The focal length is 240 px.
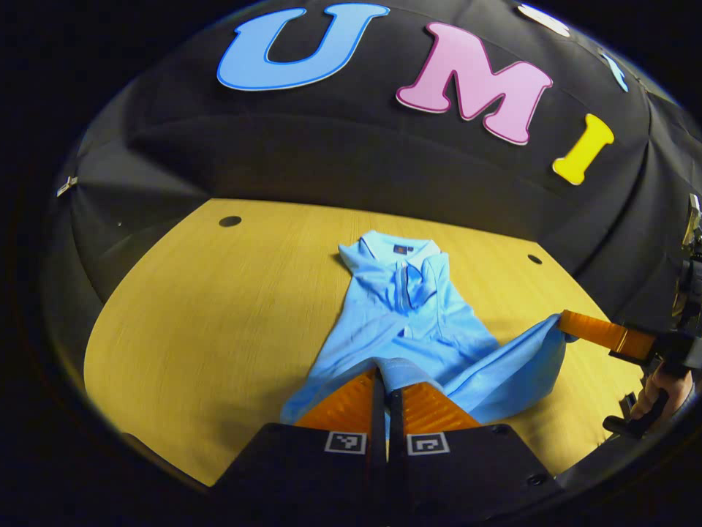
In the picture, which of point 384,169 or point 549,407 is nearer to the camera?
point 549,407

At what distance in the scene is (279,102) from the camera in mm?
348

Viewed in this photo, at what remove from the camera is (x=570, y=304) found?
1.205ft

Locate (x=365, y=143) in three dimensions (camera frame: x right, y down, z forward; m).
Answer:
(0.022, -0.288, 0.438)

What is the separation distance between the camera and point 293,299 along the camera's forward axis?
12.98 inches

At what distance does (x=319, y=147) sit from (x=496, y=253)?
52.3cm

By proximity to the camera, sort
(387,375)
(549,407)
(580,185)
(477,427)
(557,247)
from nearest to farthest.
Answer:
(477,427), (387,375), (549,407), (580,185), (557,247)

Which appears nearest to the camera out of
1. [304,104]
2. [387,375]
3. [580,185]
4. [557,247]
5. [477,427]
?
[477,427]

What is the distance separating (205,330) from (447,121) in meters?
0.60

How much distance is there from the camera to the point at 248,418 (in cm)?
17.4

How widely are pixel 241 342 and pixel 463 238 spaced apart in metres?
0.57

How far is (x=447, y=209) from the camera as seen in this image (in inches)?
22.48

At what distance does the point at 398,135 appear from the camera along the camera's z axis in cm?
41.6

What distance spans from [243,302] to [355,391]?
0.26 m

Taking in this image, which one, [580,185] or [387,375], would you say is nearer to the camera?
[387,375]

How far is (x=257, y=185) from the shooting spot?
1.713 feet

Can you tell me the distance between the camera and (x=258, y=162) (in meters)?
0.47

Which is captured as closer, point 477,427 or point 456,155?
point 477,427

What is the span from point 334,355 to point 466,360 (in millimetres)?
168

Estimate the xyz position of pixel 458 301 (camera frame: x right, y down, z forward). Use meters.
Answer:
(0.170, 0.070, 0.339)

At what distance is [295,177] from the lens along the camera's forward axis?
20.09 inches

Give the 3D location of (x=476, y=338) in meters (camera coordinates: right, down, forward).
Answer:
(0.170, 0.119, 0.274)

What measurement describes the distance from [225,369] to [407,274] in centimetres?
28.3
